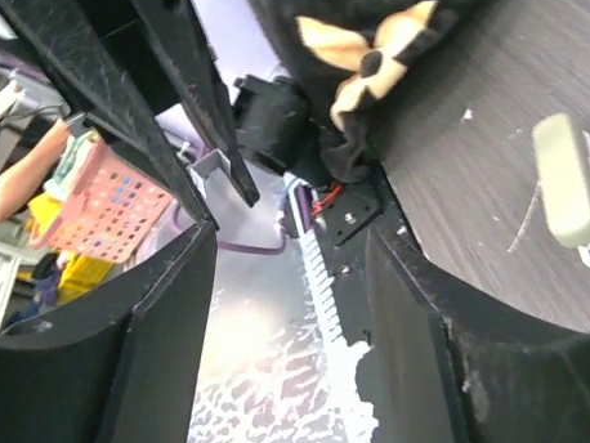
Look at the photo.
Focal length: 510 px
range to the smooth cream-green oblong stapler from gripper tips (inches): 8.4
